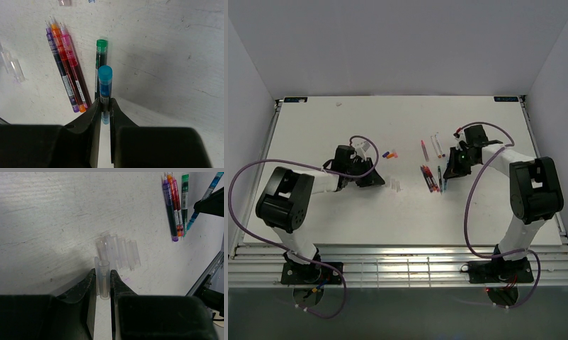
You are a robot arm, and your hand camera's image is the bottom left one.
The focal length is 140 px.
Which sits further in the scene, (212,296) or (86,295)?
(212,296)

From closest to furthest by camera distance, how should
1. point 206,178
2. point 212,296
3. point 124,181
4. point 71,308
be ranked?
point 71,308, point 124,181, point 206,178, point 212,296

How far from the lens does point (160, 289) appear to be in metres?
0.278

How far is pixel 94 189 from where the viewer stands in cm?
13.4

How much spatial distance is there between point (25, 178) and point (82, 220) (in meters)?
0.054

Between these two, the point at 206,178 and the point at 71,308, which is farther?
the point at 206,178

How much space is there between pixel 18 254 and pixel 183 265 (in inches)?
13.47

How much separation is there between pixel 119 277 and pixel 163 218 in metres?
0.161

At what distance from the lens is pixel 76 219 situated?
0.421ft

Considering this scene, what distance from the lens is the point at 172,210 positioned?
0.745 ft

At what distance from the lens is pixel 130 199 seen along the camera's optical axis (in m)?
0.169

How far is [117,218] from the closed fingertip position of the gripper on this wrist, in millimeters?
65

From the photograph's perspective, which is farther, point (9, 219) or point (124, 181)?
point (124, 181)

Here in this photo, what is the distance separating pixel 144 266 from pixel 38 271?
156 millimetres

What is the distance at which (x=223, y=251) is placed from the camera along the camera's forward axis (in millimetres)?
634

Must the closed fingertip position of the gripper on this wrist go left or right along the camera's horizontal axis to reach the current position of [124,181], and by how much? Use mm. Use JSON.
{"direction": "right", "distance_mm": 23}

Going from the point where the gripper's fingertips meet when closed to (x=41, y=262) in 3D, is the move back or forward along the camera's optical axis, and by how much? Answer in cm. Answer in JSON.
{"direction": "back", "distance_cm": 3.4}

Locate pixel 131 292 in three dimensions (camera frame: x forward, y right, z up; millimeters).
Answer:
(84, 14, -22)

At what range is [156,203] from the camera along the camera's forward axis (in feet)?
0.675

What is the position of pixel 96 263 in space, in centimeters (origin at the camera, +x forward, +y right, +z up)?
(14.6, -1.3, -0.7)

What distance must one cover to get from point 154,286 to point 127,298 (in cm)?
24.4

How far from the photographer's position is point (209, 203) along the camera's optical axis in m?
0.244

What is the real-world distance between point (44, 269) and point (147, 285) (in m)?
0.178

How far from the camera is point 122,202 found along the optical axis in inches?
6.31

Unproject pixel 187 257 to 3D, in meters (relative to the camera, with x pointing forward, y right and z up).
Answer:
(0.343, 0.197, -0.001)

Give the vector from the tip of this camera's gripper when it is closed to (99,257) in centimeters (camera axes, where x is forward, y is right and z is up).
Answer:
(0.6, -0.6, 1.6)

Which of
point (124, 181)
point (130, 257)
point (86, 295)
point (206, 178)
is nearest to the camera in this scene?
point (86, 295)
